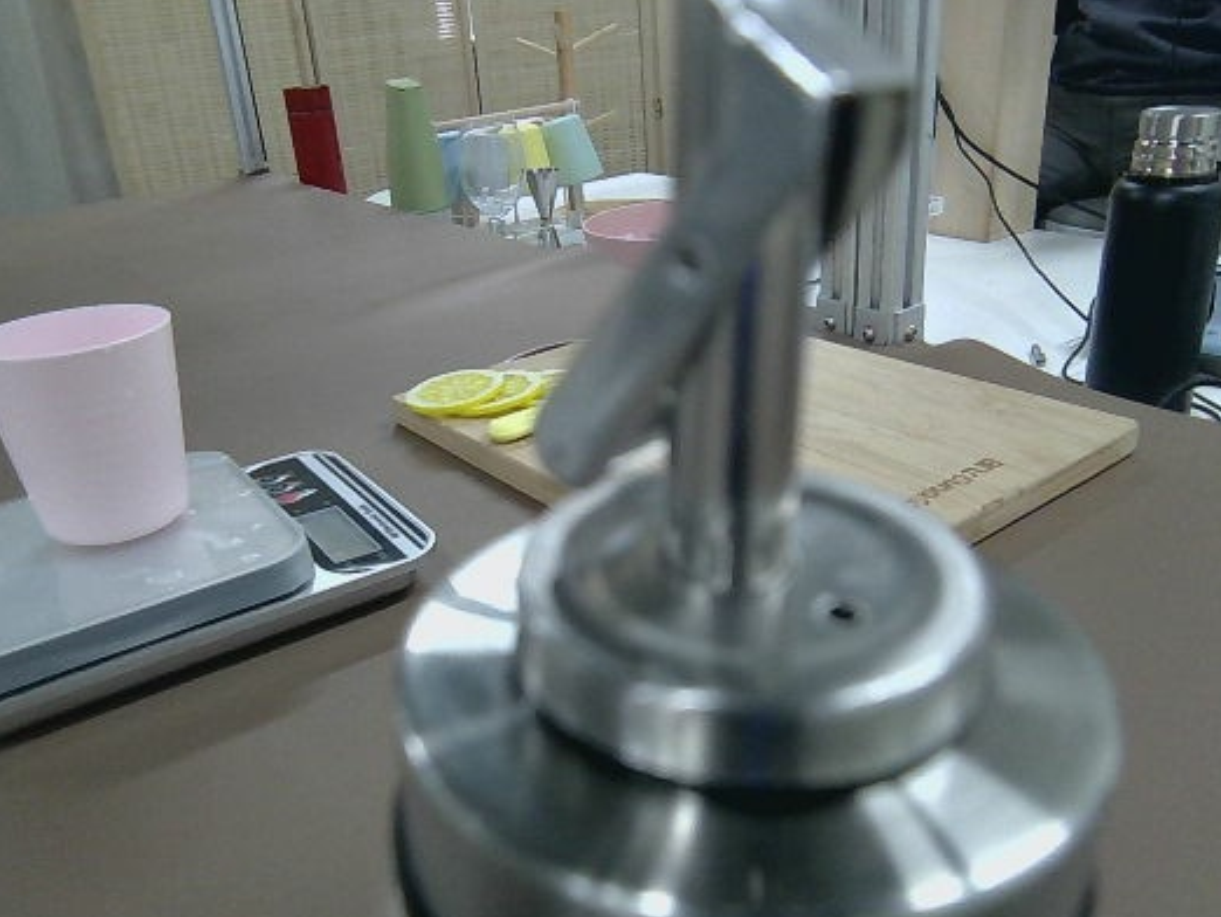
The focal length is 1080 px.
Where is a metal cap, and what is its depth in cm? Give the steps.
Position in the image: (1177, 146)
Opposite edges: (1176, 106), (1176, 176)
Apparent size = 176 - 106 = 70 px
True size ≈ 4.4 cm
Distance from the camera = focal length · true size / apparent size = 1080 · 4.4 / 70 = 67.9 cm
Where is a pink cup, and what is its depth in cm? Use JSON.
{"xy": [80, 394], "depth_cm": 40.1}
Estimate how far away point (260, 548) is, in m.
0.431
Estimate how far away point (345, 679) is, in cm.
41.1
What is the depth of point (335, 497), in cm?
50.7
